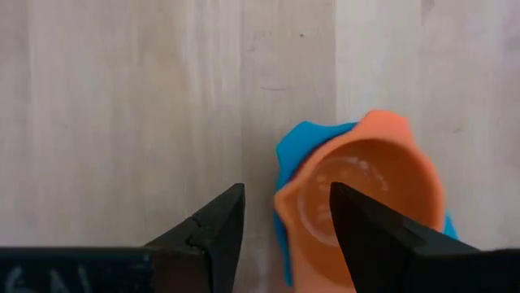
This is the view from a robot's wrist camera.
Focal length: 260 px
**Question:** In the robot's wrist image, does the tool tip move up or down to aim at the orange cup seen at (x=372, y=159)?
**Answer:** Up.

